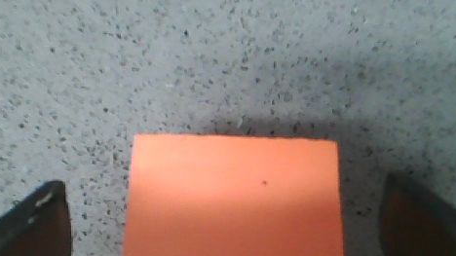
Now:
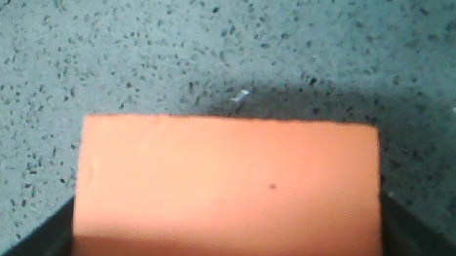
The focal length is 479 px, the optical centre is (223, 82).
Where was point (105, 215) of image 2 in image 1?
moved
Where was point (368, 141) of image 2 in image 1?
moved
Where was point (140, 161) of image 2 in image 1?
moved
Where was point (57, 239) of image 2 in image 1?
on the gripper
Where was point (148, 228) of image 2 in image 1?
moved
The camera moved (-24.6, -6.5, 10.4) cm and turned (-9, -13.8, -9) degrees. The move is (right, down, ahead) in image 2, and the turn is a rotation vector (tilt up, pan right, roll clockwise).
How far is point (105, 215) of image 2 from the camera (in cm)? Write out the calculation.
Match in image 1: it moved, so can't triangulate
Depth by eye ~ 8.8 cm
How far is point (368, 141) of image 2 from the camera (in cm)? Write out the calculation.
Match in image 1: it moved, so can't triangulate
Depth by eye ~ 9.1 cm
